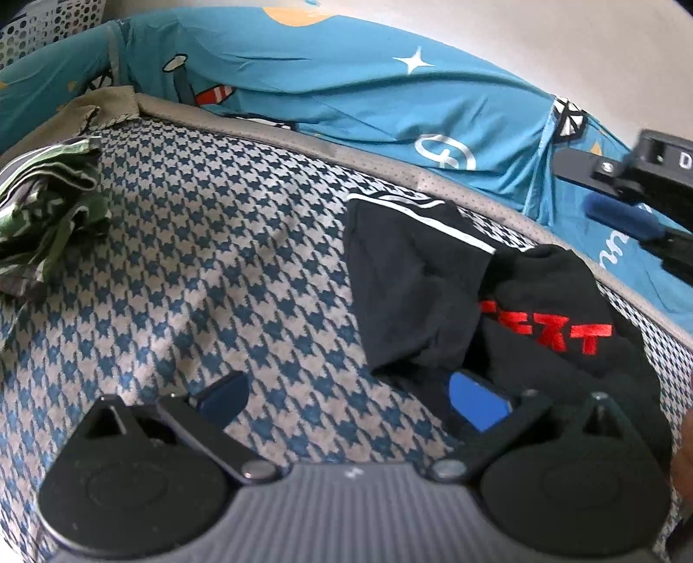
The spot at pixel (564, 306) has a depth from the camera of 0.252 m.
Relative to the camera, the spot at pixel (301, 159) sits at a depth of 0.341 m.
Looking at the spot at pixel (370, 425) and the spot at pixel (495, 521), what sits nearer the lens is the spot at pixel (495, 521).
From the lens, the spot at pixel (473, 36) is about 0.304 m away.
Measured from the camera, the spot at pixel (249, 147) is 0.336 m away.
